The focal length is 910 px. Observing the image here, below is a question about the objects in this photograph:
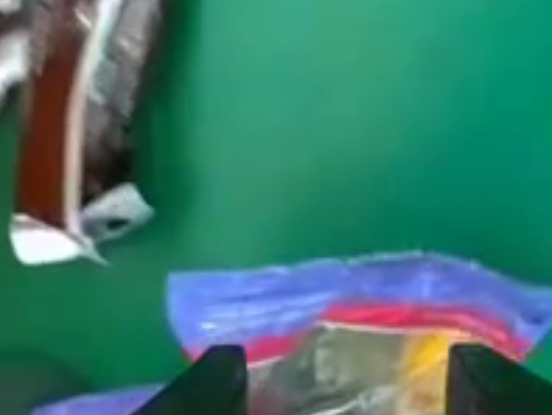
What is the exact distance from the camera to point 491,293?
0.514 ft

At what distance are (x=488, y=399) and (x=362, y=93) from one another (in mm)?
88

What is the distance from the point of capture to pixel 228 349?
10.4cm

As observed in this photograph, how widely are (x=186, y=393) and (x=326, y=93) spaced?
9.2 cm

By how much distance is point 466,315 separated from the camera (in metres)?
0.157

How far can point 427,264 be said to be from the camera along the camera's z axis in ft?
0.498

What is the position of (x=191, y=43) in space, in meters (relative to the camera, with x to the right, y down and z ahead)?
(-0.016, -0.031, 0.174)

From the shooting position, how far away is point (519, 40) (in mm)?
160

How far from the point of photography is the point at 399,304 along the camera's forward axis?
0.500ft

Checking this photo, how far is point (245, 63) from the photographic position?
0.564ft

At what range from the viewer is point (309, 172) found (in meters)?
0.172

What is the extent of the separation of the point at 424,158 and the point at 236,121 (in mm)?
36

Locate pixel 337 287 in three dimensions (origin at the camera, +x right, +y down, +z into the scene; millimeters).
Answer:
(10, 13, 147)

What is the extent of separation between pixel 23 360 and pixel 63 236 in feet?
0.133

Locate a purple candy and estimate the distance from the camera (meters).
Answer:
(351,402), 0.158 meters
